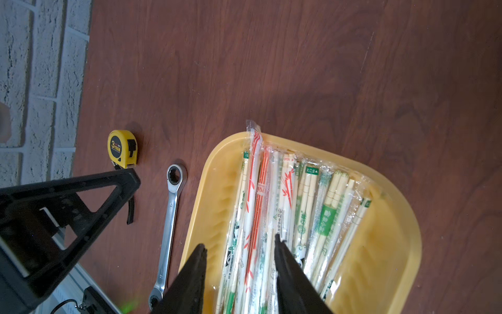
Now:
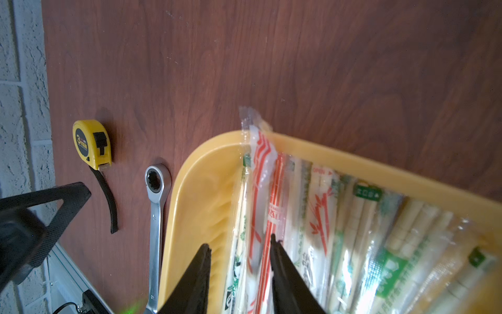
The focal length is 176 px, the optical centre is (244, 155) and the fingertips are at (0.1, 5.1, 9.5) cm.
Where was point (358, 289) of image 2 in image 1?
[310, 230]
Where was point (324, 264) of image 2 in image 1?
[291, 217]
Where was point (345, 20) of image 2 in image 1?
[302, 79]
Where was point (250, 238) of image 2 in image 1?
[246, 207]
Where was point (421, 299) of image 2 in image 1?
[343, 232]
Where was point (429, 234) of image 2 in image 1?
[344, 193]
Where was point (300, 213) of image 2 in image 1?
[277, 185]
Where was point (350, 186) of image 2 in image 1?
[305, 168]
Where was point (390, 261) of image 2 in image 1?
[326, 211]
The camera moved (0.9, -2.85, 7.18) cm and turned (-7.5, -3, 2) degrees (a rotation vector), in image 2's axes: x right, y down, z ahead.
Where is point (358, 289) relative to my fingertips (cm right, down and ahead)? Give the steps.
Match in image 1: (310, 230)
Lens distortion: small
Without the rotation = (310, 230) rotated by (7.5, 3, -2) degrees = (320, 203)
Disparity in y = 203 − 289 = -86 px
Pixels from centre = 203 − 155 = 48 px
Depth = (focal length × move down − pixels from centre × move ahead) ÷ disparity = (176 × (-2.85) − 48 × 7.18) ÷ (-86) = (-501.6 − 344.64) ÷ (-86) = -846.24 ÷ (-86) = 9.8 cm
Right of the camera ≈ 6.4 cm
Down from the camera ≈ 7.0 cm
From the fingertips = (right, down, depth) − fingertips = (6.4, 7.0, 9.8) − (0.1, 5.1, 9.5) = (6.3, 1.9, 0.3) cm
Would the fingertips close on that exact spot? no
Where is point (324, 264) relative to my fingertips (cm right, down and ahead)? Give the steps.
Match in image 1: (291, 217)
Lens distortion: small
Without the rotation = (291, 217) rotated by (7.5, 3, -2) degrees = (301, 191)
Disparity in y = 191 − 264 = -73 px
Pixels from centre = 191 − 155 = 36 px
Depth = (focal length × move down − pixels from centre × move ahead) ÷ disparity = (176 × (-2.85) − 36 × 7.18) ÷ (-73) = (-501.6 − 258.48) ÷ (-73) = -760.08 ÷ (-73) = 10.4 cm
Right of the camera ≈ 4.8 cm
Down from the camera ≈ 6.0 cm
From the fingertips = (right, down, depth) − fingertips = (4.8, 6.0, 10.4) − (0.1, 5.1, 9.5) = (4.7, 0.9, 0.9) cm
Would the fingertips close on that exact spot? maybe
